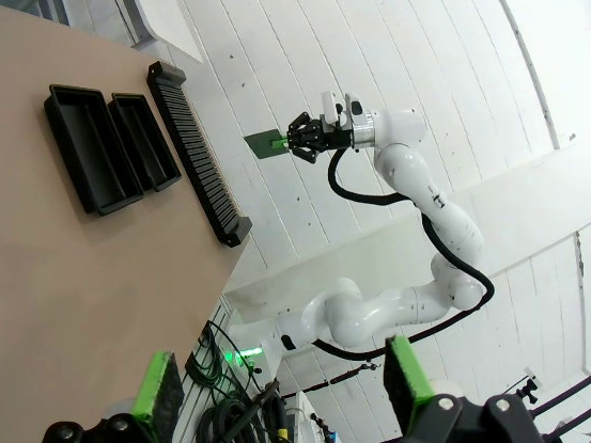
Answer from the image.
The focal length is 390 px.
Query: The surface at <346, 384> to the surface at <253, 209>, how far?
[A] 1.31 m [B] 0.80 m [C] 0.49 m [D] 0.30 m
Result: A
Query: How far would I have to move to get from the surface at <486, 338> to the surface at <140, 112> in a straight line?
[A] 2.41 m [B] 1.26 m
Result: A
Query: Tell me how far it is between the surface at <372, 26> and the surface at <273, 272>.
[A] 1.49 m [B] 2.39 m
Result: A
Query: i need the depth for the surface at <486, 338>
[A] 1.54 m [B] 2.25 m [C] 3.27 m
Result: B
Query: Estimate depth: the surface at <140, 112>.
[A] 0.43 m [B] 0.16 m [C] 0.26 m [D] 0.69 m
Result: D
